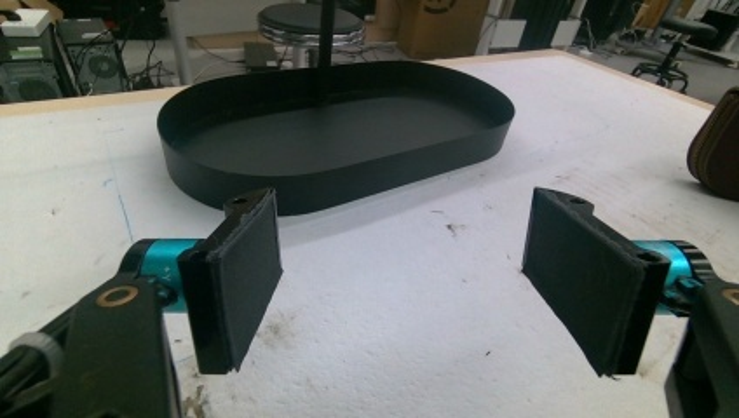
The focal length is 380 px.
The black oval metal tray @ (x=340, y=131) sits 12.8 inches from the camera.
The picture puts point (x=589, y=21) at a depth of 134.9 inches.
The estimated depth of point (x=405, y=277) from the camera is 8.1 inches.
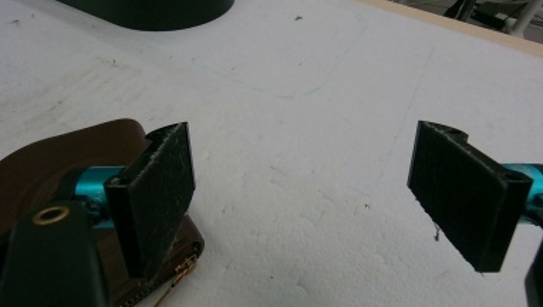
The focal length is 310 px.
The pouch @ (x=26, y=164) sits 6.3 inches from the camera.
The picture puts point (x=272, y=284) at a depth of 6.1 inches.
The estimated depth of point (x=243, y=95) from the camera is 9.7 inches.
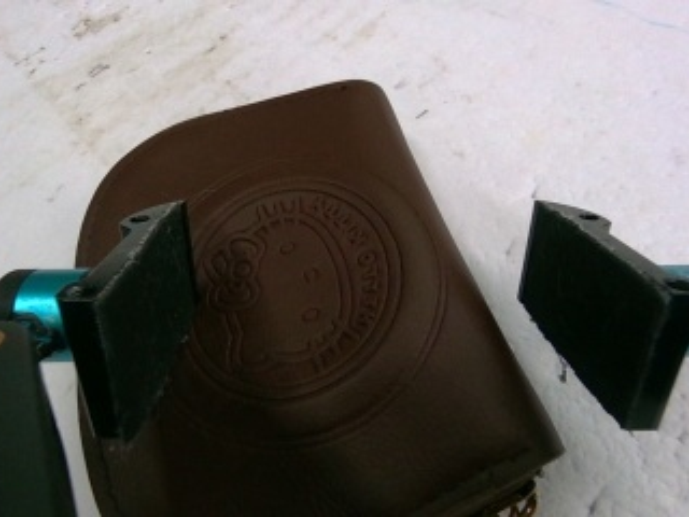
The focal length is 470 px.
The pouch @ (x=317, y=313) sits 3.6 inches from the camera.
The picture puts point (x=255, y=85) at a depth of 6.4 inches.
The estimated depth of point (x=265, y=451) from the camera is 3.3 inches.
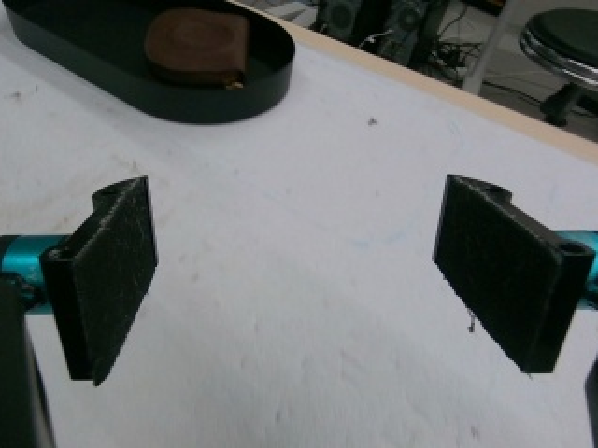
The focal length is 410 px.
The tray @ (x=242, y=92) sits 11.6 inches from the camera.
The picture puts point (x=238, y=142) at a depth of 11.5 inches.
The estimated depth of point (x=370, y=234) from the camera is 9.9 inches.
